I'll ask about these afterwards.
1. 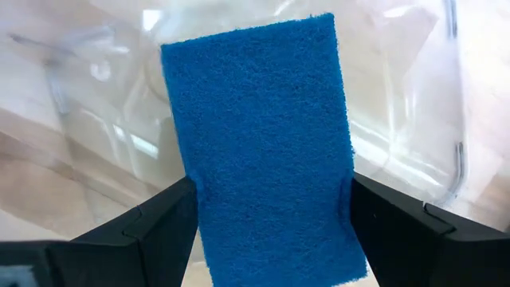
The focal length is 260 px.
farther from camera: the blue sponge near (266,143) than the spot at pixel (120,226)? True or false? True
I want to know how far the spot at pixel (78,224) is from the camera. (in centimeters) 15.6
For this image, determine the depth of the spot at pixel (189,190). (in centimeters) 8.7
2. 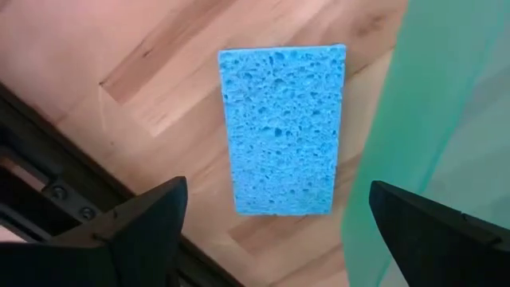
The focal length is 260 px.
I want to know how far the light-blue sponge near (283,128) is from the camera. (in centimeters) 14.1
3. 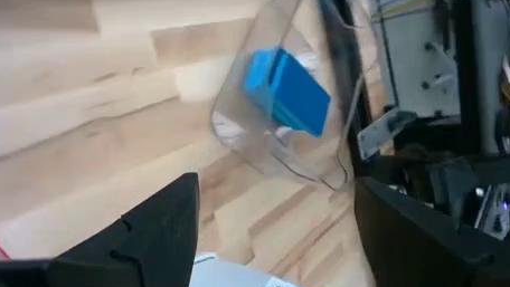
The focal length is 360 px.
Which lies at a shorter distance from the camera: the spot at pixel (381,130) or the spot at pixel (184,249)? spot at pixel (184,249)
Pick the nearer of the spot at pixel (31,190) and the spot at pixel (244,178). spot at pixel (31,190)
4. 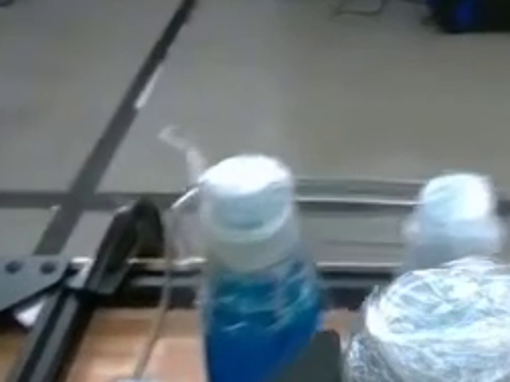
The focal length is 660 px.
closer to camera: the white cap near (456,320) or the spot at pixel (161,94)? white cap near (456,320)
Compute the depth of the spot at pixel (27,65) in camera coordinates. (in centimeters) 260.0
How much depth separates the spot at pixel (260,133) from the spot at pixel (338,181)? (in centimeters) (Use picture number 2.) 3.1
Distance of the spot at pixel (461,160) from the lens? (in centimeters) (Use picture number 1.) 15.6
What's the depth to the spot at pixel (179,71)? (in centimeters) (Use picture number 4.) 246.9
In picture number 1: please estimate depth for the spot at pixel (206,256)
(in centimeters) 9.7
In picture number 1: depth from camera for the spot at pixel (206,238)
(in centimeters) 9.6
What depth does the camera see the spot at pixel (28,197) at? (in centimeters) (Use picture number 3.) 29.6
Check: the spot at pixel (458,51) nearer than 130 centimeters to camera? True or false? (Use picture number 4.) False
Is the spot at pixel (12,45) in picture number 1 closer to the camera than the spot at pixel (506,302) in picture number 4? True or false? False
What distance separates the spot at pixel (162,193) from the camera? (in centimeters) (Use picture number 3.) 9.0
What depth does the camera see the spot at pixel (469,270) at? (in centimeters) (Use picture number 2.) 6.3
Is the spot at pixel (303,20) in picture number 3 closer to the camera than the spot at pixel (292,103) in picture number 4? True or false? True
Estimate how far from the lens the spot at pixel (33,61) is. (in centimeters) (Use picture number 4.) 262.5
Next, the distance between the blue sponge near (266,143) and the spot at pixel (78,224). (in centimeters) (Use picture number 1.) 13.8
